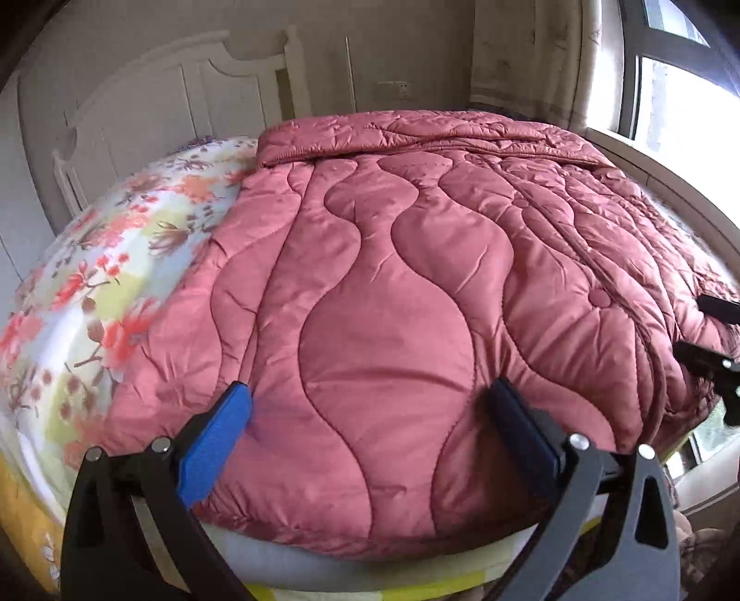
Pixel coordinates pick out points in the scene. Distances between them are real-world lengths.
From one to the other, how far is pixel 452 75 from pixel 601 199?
111.5cm

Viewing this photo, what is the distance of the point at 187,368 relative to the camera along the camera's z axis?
0.108 m

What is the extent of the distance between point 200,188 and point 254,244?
0.785 feet

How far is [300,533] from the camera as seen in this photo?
0.072m

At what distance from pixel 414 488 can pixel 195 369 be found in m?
0.101

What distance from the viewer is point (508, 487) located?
73mm

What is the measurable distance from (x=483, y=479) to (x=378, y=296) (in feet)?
0.288

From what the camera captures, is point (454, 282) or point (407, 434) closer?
point (407, 434)

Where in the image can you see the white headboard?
(152,120)

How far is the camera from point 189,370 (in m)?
0.107

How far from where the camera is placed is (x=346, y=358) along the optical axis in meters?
0.106

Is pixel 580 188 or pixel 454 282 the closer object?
pixel 454 282

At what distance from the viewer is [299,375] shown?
107mm

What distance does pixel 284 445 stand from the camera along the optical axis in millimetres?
90

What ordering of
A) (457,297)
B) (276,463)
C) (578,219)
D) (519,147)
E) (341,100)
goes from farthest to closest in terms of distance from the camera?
(341,100) > (519,147) > (578,219) > (457,297) > (276,463)

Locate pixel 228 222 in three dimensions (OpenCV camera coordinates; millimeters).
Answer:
(-105, -62, 191)

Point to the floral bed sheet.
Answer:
(116,258)

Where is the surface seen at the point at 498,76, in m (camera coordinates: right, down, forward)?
(0.445, -0.780, 0.659)

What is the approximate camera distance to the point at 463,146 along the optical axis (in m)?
0.292
